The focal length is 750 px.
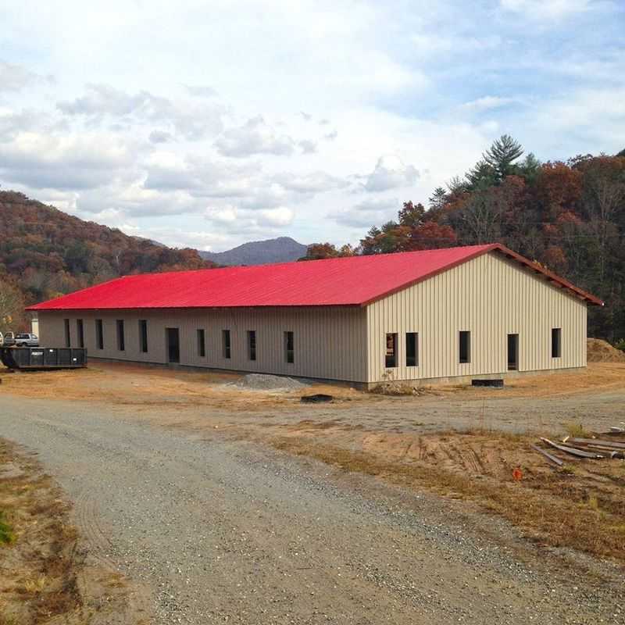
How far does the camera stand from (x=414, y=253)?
32906 mm

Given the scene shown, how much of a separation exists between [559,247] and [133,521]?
182ft

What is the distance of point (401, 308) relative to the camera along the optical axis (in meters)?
26.1

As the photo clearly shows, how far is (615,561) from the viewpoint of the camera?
6984mm

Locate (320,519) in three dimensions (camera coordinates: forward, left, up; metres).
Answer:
(8.70, -0.09, -2.39)

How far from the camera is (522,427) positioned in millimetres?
15156

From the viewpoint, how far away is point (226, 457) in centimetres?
1273

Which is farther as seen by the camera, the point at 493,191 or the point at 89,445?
the point at 493,191

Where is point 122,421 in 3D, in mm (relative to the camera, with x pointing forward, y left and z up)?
(17844, 4511, -2584)

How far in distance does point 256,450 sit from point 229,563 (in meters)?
6.18

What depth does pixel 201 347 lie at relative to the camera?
109 ft

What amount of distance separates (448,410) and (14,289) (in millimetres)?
64634

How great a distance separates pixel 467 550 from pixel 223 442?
25.0ft

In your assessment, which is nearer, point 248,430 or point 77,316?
point 248,430

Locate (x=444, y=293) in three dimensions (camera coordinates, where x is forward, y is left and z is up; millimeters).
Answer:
(27484, -4837, 699)

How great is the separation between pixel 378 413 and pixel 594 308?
125 ft

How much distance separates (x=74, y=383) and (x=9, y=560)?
22.4 meters

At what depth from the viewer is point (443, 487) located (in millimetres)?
10156

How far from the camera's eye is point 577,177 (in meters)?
66.2

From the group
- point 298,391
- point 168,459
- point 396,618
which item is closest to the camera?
point 396,618

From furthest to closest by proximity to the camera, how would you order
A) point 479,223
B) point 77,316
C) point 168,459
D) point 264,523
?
point 479,223 → point 77,316 → point 168,459 → point 264,523

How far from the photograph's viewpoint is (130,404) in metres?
22.1
